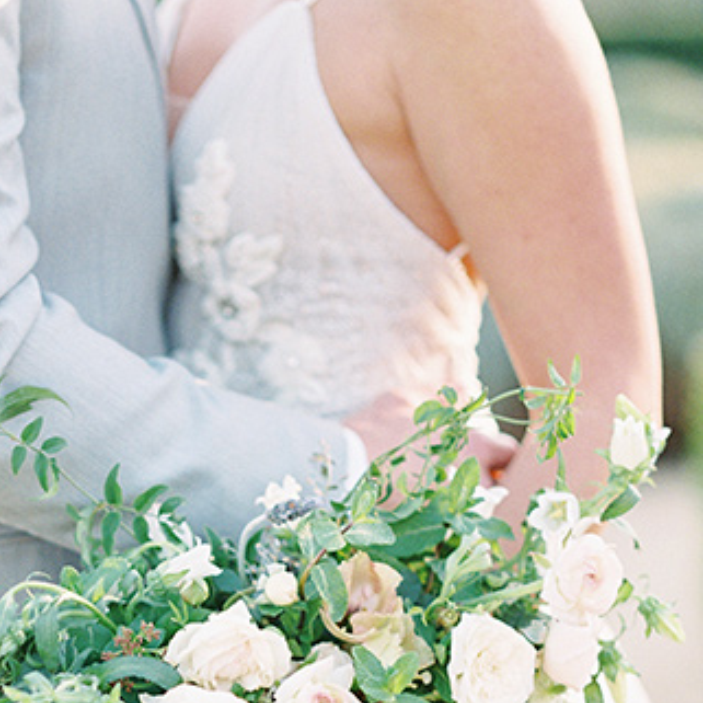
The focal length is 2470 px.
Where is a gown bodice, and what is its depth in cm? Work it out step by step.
Position in the image: (305, 226)
Edge pixels: (274, 7), (331, 415)
Span in pixels = √((331 - 274)² + (415 - 7)²) = 412 px
Physical span ≈ 28.3 cm
Distance = focal length · physical span / span in pixels = 2470 · 28.3 / 412 = 169.7 cm
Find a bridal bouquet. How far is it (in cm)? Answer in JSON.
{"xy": [237, 677], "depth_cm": 140.6}
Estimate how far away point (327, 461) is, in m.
1.522
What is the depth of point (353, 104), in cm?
164.6
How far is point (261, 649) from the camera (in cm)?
140.0
